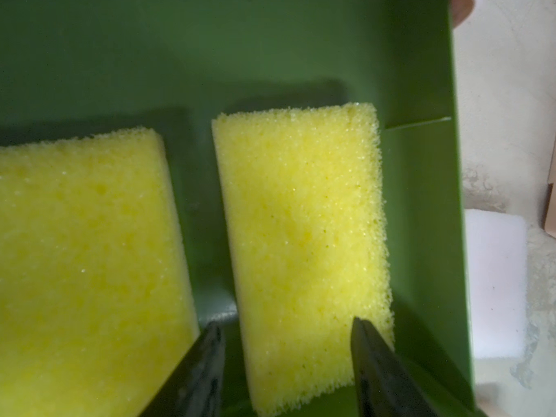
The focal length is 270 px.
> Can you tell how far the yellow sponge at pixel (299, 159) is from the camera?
4.4 inches
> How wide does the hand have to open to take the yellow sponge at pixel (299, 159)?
2.7 inches
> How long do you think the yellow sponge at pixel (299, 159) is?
4.5 inches
